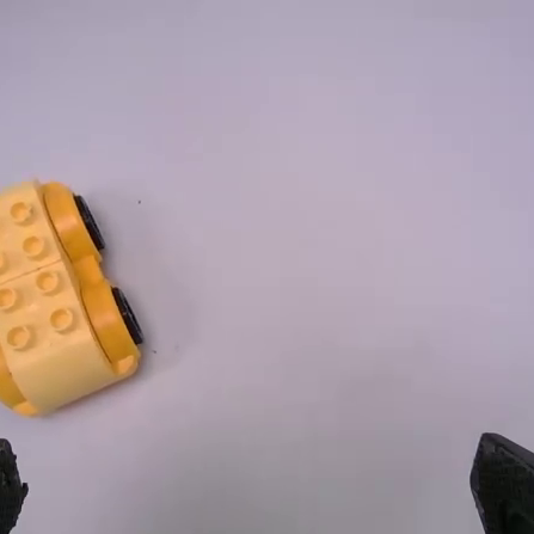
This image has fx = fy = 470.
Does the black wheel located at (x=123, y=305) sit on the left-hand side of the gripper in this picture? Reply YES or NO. YES
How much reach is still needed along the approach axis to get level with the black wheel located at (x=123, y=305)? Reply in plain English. The black wheel located at (x=123, y=305): 9.6 centimeters.
